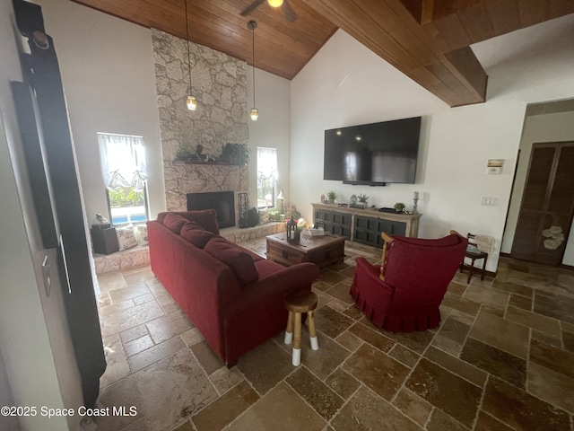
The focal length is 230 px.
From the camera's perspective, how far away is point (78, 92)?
3.37m

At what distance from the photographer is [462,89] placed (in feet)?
9.39

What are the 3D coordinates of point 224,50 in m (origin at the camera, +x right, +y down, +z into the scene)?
(-1.28, -3.39, 4.68)

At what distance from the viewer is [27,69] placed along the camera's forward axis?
111 centimetres

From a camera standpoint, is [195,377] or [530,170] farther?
[530,170]

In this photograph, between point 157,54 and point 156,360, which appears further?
point 157,54

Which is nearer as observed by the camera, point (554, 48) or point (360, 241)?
point (554, 48)

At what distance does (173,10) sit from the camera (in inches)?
141

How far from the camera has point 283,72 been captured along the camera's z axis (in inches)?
220

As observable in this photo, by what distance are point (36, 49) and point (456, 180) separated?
4.77 m

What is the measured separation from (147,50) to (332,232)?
483cm

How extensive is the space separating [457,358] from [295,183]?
16.3 ft

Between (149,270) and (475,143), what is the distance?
5.43 m

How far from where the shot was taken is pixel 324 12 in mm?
1424

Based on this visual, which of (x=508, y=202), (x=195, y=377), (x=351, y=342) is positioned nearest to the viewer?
(x=195, y=377)

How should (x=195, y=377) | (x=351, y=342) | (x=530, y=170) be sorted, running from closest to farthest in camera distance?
1. (x=195, y=377)
2. (x=351, y=342)
3. (x=530, y=170)

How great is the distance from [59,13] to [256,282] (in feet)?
15.2

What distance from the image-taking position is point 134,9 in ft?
11.4

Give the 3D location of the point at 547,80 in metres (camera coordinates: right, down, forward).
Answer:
(3.27, -1.69, 2.85)

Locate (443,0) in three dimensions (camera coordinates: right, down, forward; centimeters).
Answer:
(105, -144, 153)

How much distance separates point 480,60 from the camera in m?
3.25

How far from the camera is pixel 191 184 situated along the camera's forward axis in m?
4.64

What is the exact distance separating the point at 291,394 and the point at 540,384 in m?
1.88
